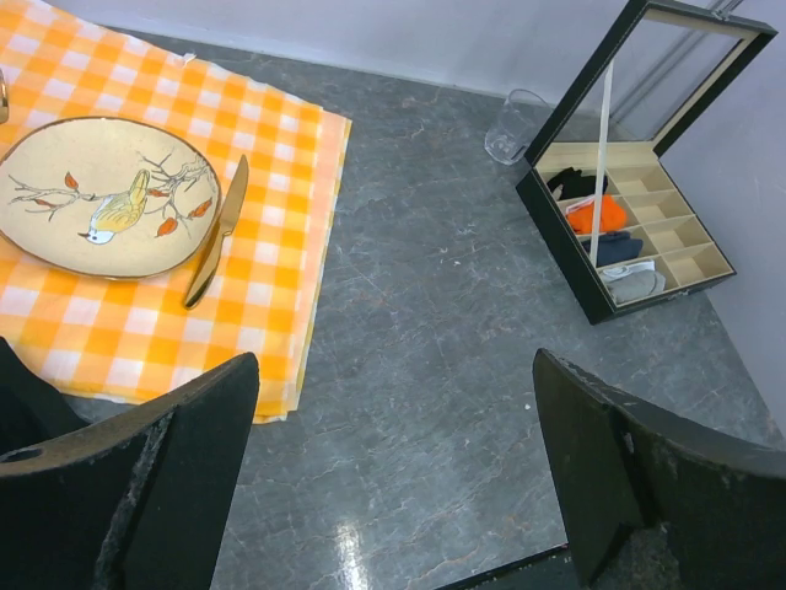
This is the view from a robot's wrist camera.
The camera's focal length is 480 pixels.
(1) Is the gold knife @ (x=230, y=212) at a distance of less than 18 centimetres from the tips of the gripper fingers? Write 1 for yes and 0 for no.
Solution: 0
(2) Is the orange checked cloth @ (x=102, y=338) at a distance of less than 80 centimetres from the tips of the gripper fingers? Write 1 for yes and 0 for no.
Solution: 1
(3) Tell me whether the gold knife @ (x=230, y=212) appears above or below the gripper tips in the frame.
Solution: above
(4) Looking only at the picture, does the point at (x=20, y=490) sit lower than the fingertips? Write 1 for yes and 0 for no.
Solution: 1
